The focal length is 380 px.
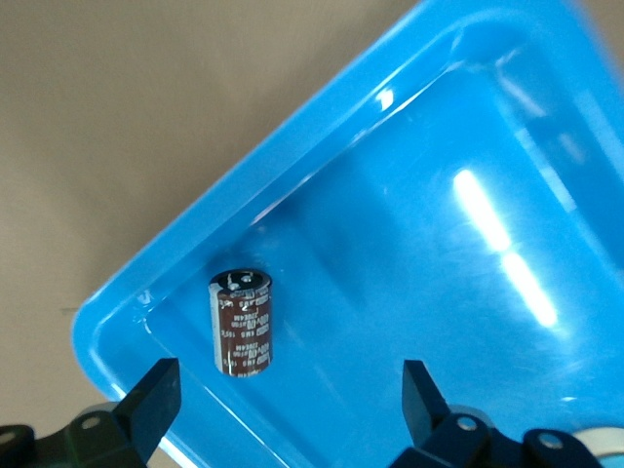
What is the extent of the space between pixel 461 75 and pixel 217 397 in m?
0.213

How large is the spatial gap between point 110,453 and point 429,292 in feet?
0.487

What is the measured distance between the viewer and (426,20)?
0.407ft

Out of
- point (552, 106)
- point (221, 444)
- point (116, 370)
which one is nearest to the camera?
point (552, 106)

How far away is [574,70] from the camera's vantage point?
0.126 meters

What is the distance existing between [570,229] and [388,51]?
0.118 m

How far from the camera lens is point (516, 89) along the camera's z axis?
150 millimetres

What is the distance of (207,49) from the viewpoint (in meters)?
0.165

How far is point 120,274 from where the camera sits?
0.169m

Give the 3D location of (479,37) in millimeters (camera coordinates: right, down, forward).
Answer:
(59, -72, 134)

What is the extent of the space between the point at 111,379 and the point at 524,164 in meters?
0.224

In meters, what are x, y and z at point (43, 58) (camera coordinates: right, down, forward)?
(-0.126, -0.084, 0.174)

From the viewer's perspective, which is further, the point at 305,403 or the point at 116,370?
the point at 305,403

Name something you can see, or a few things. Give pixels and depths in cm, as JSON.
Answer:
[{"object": "tray", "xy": [439, 195], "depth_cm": 17.3}, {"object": "dark-brown electrolytic capacitor", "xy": [241, 323], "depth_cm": 17.4}]

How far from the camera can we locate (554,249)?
17.5cm

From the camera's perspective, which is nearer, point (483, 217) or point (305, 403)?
point (483, 217)

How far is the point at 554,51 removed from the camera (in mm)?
125

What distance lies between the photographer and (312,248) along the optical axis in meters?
0.187
